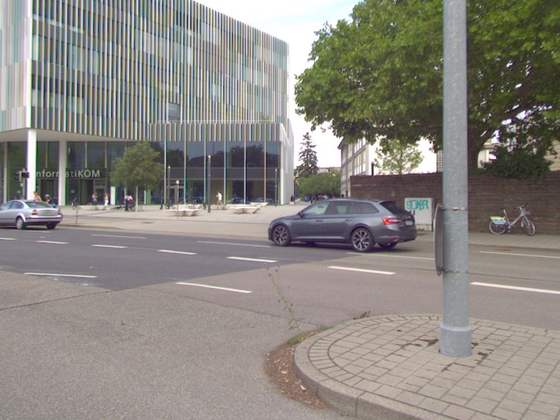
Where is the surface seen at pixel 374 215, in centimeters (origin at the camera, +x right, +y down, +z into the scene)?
(258, 14, 1305)

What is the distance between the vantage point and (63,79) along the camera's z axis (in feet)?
169

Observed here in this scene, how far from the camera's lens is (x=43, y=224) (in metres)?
22.4

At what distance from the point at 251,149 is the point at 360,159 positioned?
13990 mm

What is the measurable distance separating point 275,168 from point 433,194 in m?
40.5

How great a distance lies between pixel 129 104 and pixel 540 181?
50.8 metres

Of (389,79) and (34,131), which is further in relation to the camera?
(34,131)

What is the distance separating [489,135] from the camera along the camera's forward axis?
21.3m

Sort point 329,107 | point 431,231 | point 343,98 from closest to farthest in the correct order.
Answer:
point 431,231 < point 343,98 < point 329,107

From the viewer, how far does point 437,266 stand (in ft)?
33.8

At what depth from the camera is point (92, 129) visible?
2149 inches

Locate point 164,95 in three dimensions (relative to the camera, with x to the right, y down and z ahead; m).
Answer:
(-14.98, -14.59, 62.57)

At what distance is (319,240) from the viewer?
1419 centimetres

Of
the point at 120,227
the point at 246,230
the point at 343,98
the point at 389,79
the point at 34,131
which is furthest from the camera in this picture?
the point at 34,131

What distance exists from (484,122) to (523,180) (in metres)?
2.69

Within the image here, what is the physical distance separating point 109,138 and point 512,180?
4800 cm

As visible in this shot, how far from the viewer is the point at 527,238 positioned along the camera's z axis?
16855mm

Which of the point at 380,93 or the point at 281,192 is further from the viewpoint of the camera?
the point at 281,192

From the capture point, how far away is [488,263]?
1082 centimetres

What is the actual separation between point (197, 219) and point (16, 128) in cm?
2968

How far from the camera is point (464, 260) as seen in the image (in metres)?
11.5

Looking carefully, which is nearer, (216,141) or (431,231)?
(431,231)

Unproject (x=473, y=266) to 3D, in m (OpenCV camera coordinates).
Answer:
(4.08, 1.14, 10.11)
